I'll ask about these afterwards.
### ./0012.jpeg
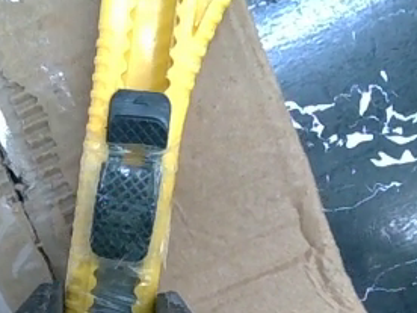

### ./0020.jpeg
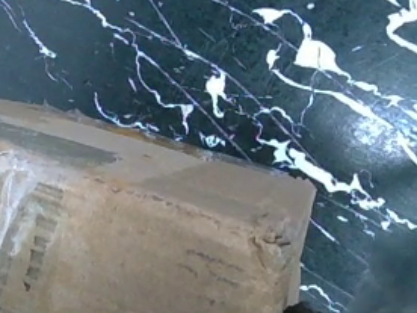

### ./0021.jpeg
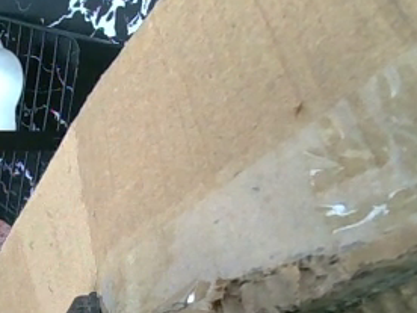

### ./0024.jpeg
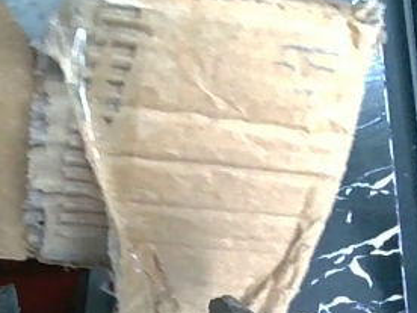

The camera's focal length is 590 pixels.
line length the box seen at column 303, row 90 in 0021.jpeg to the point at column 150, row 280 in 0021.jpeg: 4.3 cm
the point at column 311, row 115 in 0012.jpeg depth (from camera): 33.7 cm
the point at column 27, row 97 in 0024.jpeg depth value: 13.1 cm
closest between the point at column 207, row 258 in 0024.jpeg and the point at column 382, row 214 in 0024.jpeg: The point at column 207, row 258 in 0024.jpeg
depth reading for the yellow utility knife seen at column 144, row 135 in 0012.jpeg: 13.8 cm
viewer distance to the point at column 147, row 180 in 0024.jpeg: 13.7 cm
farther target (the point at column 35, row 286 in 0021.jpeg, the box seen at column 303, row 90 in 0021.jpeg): The point at column 35, row 286 in 0021.jpeg
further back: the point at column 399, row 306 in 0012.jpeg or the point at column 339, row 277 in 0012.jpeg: The point at column 399, row 306 in 0012.jpeg
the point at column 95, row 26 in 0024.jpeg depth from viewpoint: 12.4 cm
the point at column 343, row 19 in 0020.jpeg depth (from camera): 29.3 cm
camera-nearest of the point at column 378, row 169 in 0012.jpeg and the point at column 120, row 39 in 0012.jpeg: The point at column 120, row 39 in 0012.jpeg
